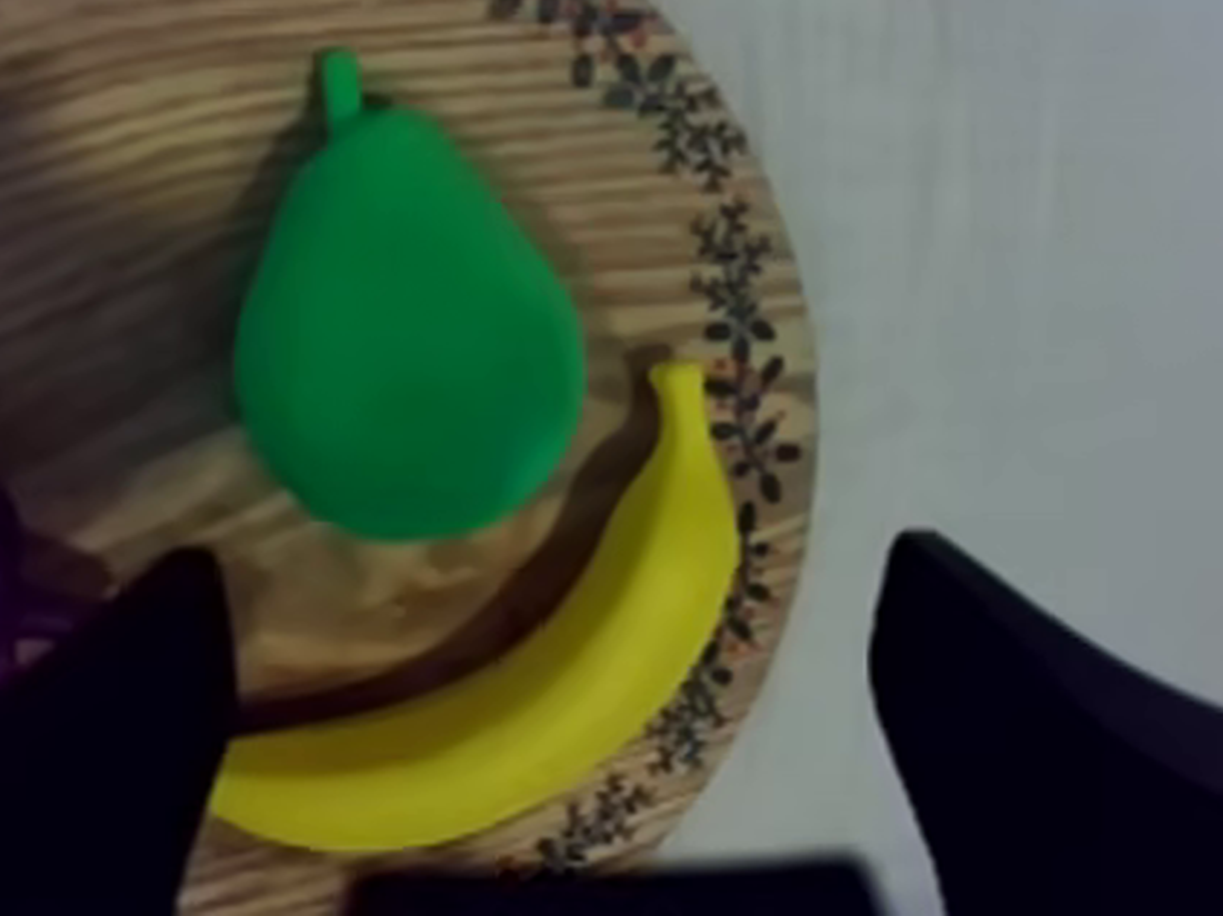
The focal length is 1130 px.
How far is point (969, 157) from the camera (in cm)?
32.5
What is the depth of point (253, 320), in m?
0.216
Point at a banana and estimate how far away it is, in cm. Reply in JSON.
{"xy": [526, 700], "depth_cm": 25.9}
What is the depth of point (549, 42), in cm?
25.2
